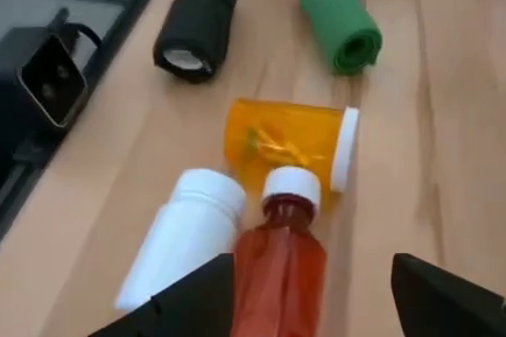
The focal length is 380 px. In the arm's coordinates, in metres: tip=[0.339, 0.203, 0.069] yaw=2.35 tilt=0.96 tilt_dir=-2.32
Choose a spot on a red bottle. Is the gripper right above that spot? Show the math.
Red bottle: pixel (276, 288)
Spot straight below the gripper: (308, 320)
Gap right in the picture ≈ -0.012 m
Gap up in the picture ≈ 0.012 m
Picture right, in the arm's axes = (cos(yaw), sin(yaw)) = (cos(2.35), sin(2.35)) = (-0.703, 0.711)
Picture up, in the arm's axes = (-sin(yaw), cos(yaw)) = (-0.711, -0.703)
Move = gap right × picture right + gap up × picture up = -0.012 × (-0.703, 0.711) + 0.012 × (-0.711, -0.703) = (0.000, -0.017) m
New position = tip + move = (0.339, 0.203) + (0.000, -0.017) = (0.339, 0.186) m
Distance to move = √(0.000² + (-0.017)²) = 0.017 m
Lined up (within 0.02 m)? 0.017 < 0.02, so yes
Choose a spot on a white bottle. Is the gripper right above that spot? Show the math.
White bottle: pixel (182, 238)
Spot straight below the gripper: (308, 320)
Gap right in the picture ≈ -0.052 m
Gap up in the picture ≈ 0.031 m
Picture right, in the arm's axes = (cos(yaw), sin(yaw)) = (cos(2.35), sin(2.35)) = (-0.703, 0.711)
Picture up, in the arm's axes = (-sin(yaw), cos(yaw)) = (-0.711, -0.703)
Move = gap right × picture right + gap up × picture up = -0.052 × (-0.703, 0.711) + 0.031 × (-0.711, -0.703) = (0.015, -0.059) m
New position = tip + move = (0.339, 0.203) + (0.015, -0.059) = (0.354, 0.144) m
Distance to move = √(0.015² + (-0.059)²) = 0.061 m
Lined up (within 0.02 m)? 0.061 ≥ 0.02, so no
